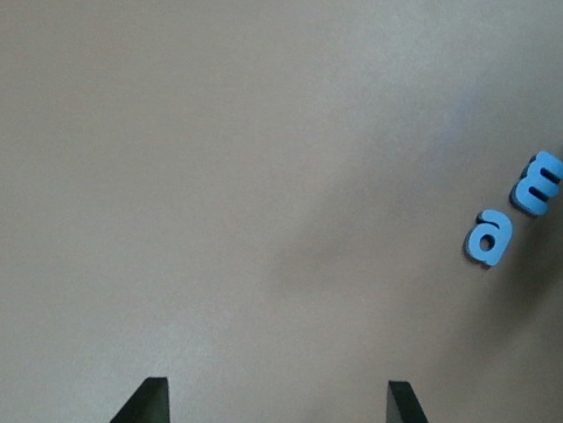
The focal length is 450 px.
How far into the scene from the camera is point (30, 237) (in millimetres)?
309

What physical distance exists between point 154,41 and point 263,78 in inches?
3.02

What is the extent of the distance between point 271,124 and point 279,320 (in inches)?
5.07

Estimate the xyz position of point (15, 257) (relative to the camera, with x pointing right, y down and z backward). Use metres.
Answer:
(-0.177, 0.031, -0.309)

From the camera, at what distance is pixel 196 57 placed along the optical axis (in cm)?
30.9

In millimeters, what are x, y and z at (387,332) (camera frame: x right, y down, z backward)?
(69, 79, -288)

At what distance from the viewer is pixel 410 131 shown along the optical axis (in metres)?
0.295

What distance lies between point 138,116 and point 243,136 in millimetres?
71

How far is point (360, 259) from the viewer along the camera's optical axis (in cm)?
29.2

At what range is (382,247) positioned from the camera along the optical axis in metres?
0.292

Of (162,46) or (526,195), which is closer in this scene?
(526,195)

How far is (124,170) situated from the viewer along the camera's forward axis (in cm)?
30.7

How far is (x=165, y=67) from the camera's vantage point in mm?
310

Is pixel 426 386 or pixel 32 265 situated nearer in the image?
pixel 426 386

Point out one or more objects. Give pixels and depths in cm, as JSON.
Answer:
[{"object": "g-like letter", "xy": [488, 237], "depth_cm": 28.6}]

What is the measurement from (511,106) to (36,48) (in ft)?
1.041

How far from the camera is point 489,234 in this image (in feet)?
0.920

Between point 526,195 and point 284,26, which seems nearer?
point 526,195
